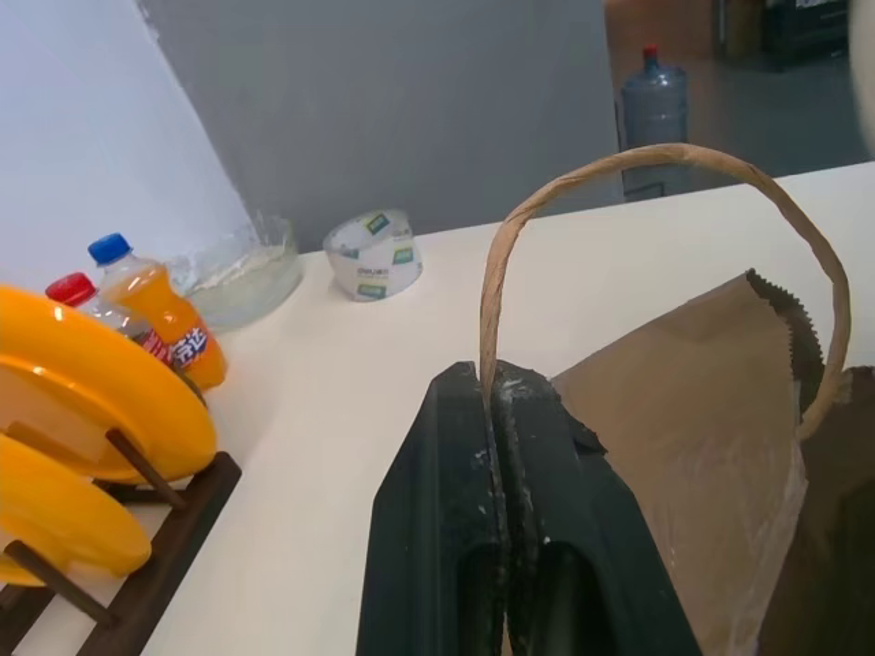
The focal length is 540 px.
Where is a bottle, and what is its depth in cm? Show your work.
Pixel: (134, 283)
Edge pixels: (93, 242), (226, 368)
Apparent span = sqrt((226 - 93)^2 + (368 - 242)^2) = 183 px
Real span: about 15.4 cm
Depth = focal length * real span / apparent span = 540 * 15.4 / 183 = 45.4 cm
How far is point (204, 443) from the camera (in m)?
0.350
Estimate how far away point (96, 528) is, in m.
0.272
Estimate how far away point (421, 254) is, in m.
0.592
